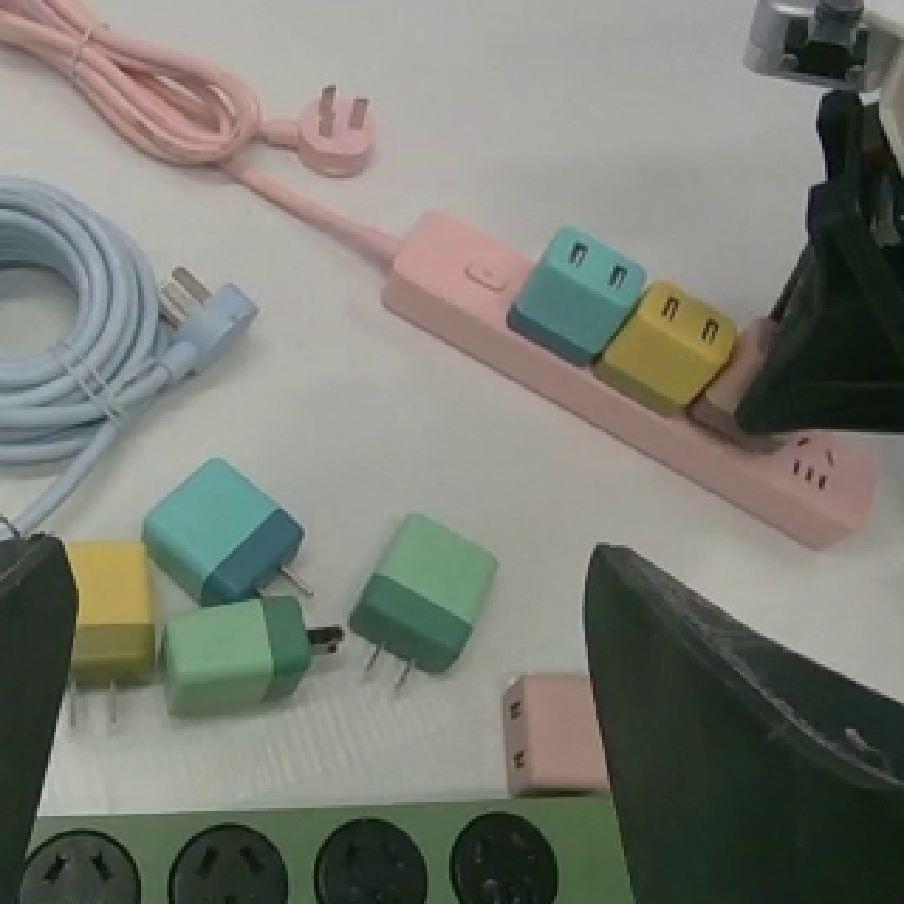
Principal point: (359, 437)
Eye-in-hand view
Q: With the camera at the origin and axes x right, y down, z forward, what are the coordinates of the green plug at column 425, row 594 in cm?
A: (2.4, 5.7, 39.9)
